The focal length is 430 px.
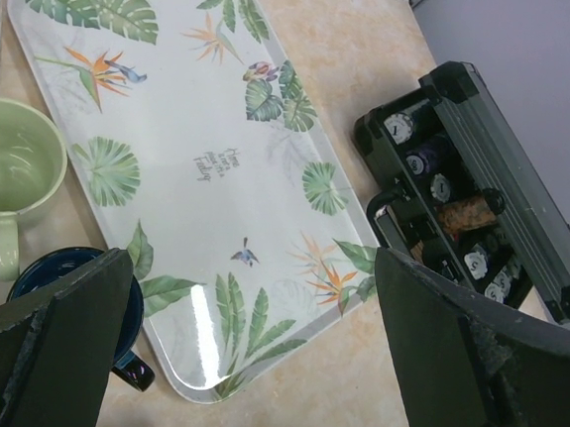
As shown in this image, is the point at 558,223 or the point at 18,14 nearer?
the point at 18,14

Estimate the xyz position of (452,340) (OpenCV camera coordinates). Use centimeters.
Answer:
(3.6, 2.7, 9.6)

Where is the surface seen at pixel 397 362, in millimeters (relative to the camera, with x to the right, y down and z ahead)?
(33, 44, 132)

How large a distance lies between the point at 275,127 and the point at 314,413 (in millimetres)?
328

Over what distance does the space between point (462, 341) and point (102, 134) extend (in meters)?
0.394

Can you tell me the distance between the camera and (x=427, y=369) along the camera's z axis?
10.9 cm

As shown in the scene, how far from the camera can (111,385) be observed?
355 millimetres

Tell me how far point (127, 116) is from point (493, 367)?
16.44 inches

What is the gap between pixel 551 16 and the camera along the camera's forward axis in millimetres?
706

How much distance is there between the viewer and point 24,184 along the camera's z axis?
1.152 ft

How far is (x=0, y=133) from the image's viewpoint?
31.5cm

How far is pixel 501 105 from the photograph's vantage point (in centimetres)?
79.5

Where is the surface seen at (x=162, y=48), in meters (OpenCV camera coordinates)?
(-0.140, -0.188, 0.472)

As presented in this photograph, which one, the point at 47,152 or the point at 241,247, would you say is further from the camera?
the point at 241,247

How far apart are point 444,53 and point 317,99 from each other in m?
0.402

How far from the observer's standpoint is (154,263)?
1.306 feet

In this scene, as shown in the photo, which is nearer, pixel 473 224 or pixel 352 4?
pixel 473 224

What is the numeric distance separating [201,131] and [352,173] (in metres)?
0.223

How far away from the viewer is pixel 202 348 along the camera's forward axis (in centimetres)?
40.3

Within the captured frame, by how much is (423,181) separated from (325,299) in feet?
0.690

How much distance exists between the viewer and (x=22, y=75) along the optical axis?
0.382 m

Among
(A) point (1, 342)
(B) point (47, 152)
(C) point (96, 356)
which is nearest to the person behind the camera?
(A) point (1, 342)

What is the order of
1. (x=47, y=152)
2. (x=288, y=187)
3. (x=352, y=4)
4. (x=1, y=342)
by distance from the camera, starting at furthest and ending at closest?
(x=352, y=4), (x=288, y=187), (x=47, y=152), (x=1, y=342)
